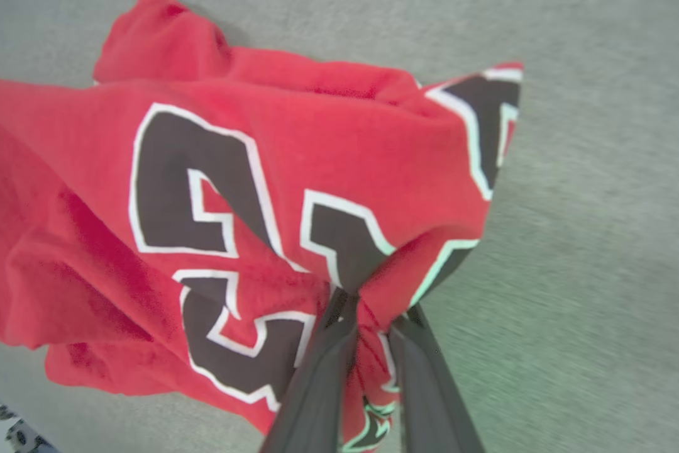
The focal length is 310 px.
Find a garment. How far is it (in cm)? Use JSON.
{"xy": [210, 187], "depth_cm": 8.8}
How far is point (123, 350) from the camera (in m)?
0.133
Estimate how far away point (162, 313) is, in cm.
12.5
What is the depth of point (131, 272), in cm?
12.6
